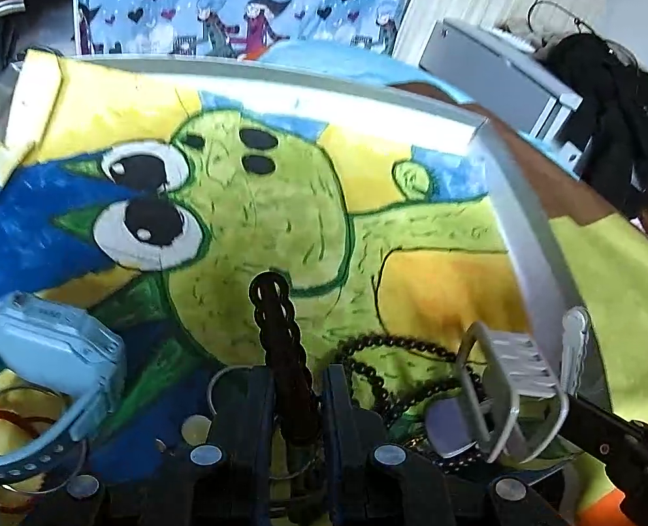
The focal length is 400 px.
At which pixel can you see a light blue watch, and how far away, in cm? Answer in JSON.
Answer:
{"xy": [29, 376], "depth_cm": 11.1}

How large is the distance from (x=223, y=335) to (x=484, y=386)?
4.47 inches

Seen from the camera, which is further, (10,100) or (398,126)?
(398,126)

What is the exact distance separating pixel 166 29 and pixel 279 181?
61.7cm

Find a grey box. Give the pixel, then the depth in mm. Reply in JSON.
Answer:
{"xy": [499, 76], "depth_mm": 658}

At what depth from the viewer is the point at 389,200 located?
0.245m

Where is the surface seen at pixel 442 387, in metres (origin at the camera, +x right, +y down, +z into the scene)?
(0.059, 0.061, 0.185)

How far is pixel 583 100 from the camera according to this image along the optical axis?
1.852ft

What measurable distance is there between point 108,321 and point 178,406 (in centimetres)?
4.7

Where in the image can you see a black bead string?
(394,357)

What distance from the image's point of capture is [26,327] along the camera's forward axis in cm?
9.9

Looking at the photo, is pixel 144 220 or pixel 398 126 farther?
pixel 398 126

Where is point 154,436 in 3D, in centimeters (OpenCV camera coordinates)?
(-6.3, 6.6, 13.1)

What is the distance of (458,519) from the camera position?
2.52 inches

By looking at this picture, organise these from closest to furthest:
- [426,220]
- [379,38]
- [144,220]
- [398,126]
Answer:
1. [144,220]
2. [426,220]
3. [398,126]
4. [379,38]

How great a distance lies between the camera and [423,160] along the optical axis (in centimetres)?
28.2

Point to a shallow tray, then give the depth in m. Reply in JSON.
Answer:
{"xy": [528, 226], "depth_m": 0.258}

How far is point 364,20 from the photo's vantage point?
683 millimetres

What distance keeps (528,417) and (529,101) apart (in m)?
0.639

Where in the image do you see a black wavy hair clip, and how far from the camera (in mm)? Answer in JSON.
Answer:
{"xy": [280, 331], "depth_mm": 119}

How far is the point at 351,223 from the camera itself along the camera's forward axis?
8.86 inches

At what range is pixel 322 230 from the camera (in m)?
0.215
